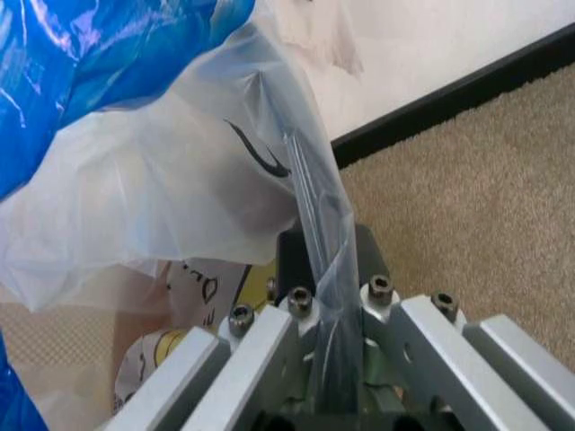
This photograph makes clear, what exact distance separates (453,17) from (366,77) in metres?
0.117

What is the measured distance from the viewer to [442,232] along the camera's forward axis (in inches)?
15.92

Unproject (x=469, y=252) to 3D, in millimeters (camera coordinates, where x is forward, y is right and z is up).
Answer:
(378, 241, -35)

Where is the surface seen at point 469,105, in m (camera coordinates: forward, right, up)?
(0.445, 0.285, 0.129)

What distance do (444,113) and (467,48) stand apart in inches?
3.07

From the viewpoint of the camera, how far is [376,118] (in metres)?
0.468

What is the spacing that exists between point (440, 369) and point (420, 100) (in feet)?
1.461

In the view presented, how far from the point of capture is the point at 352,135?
1.584 feet

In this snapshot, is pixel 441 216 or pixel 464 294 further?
pixel 441 216

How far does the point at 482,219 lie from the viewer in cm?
38.6

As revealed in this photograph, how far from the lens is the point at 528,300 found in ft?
1.079

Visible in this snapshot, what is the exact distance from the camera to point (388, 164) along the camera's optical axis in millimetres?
483

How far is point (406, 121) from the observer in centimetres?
46.3

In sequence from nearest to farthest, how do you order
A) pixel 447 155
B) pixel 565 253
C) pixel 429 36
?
pixel 565 253 < pixel 429 36 < pixel 447 155

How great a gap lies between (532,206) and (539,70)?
0.162 meters

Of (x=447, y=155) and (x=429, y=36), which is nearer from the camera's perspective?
(x=429, y=36)

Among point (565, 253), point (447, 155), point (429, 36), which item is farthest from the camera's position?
point (447, 155)

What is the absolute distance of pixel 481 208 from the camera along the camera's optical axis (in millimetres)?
392

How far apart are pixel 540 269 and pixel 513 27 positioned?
0.777 feet

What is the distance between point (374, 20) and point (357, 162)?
0.603ft

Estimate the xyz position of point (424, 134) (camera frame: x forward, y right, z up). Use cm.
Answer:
(47.1, 22.7, 10.1)

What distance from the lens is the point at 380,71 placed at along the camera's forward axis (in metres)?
0.415
